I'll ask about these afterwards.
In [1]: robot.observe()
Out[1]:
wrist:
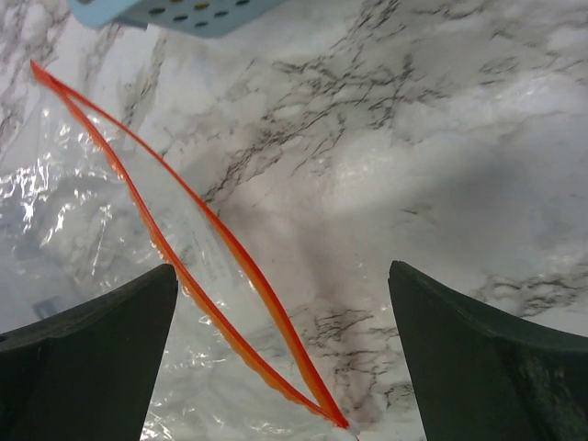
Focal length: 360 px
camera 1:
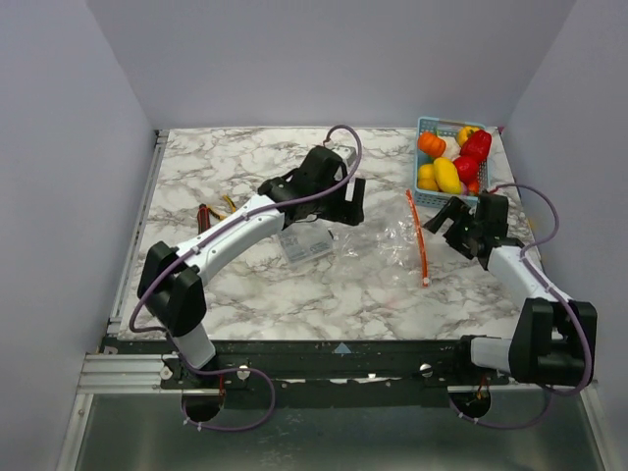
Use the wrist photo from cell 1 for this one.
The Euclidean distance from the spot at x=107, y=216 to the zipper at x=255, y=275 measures 15.6cm.
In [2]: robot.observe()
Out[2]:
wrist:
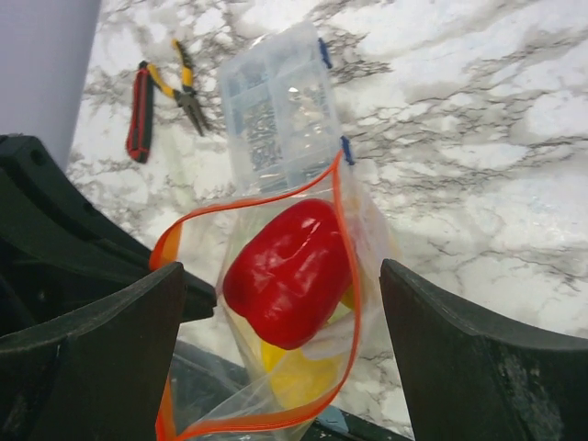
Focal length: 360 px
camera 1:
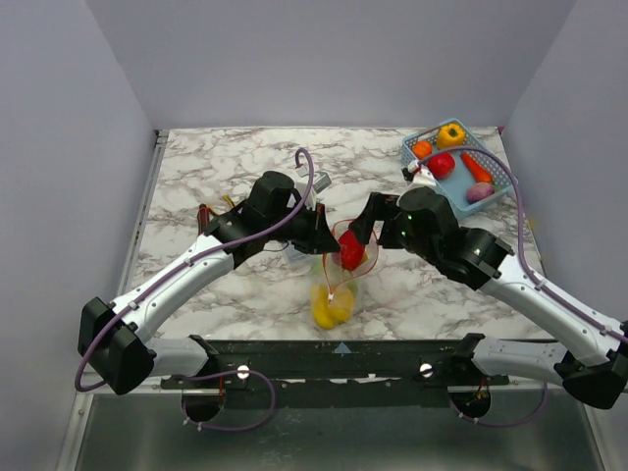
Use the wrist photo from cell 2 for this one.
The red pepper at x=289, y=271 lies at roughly 20.4cm from the camera.
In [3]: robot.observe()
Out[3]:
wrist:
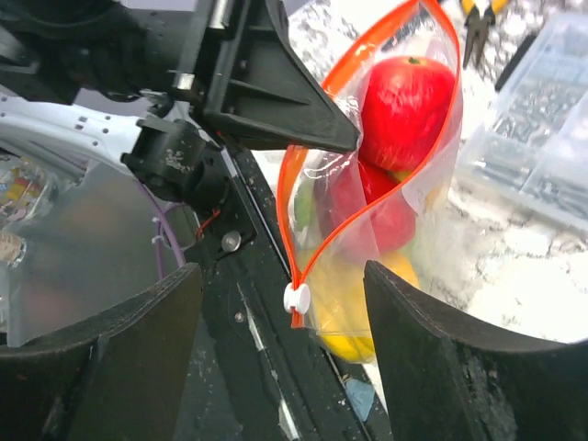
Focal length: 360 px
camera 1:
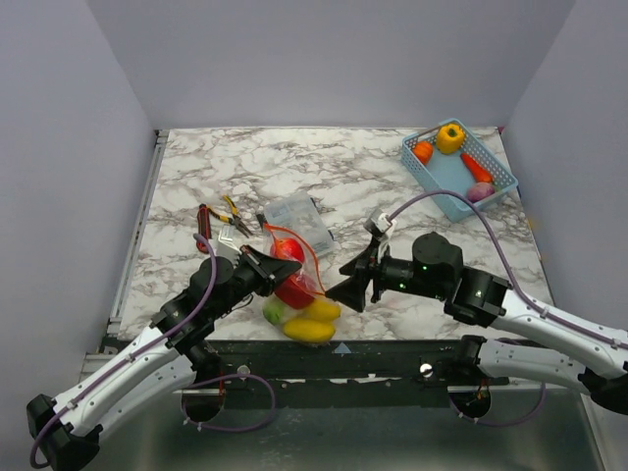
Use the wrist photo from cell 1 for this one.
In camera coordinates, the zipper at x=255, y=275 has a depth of 24.5cm.
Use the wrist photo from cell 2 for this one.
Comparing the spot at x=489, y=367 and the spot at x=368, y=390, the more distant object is the spot at x=368, y=390.
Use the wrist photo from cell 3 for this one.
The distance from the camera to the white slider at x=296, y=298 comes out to 19.1cm.
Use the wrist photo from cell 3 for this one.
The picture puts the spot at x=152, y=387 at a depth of 9.4cm.
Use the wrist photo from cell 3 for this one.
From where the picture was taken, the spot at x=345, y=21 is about 55.4cm away.
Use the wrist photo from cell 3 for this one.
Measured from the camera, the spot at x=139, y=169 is 39.9cm away.
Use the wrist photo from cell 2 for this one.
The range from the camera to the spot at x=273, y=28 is 47.3cm.
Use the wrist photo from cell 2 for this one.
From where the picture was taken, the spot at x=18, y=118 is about 60.9cm away.
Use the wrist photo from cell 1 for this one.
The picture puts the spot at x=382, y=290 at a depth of 20.4cm.
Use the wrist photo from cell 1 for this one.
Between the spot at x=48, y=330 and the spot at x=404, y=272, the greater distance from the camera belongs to the spot at x=404, y=272.
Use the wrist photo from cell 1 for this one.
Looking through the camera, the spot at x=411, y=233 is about 19.0cm away.
